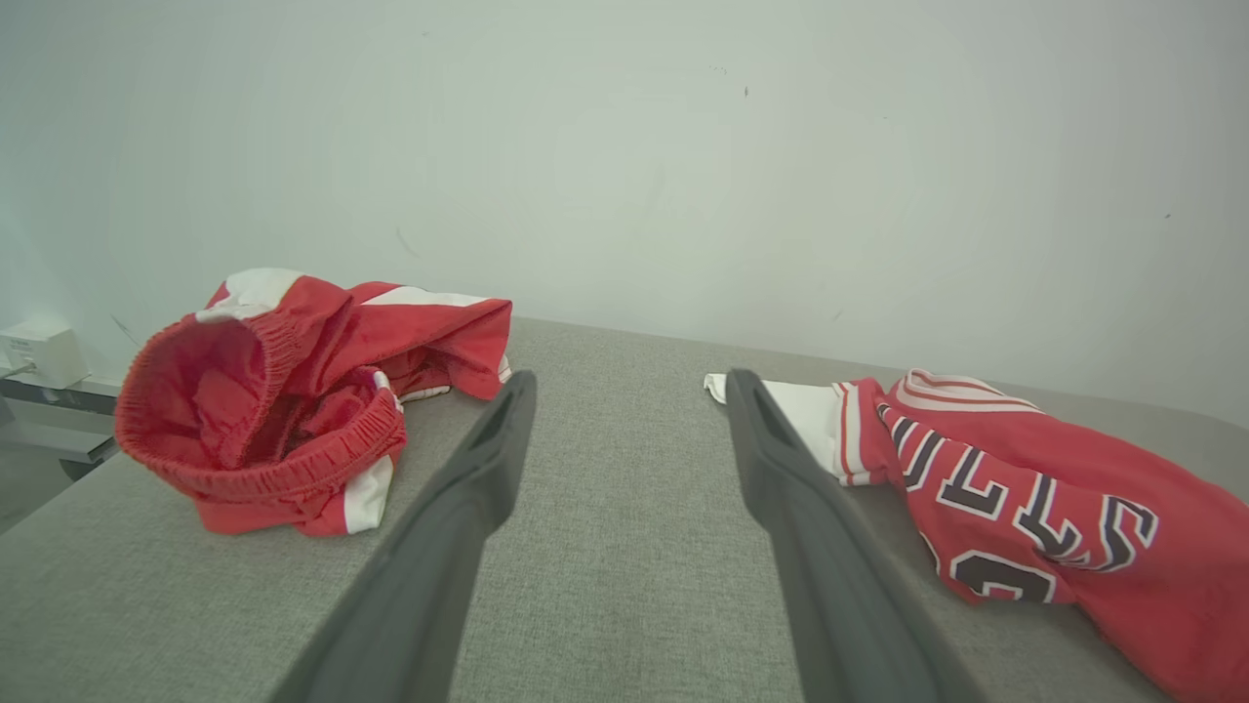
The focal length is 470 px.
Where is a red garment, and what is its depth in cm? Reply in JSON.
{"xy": [266, 387], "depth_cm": 20.8}
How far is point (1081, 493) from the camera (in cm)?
21.0
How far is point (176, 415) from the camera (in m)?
0.211
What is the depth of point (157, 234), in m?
0.603
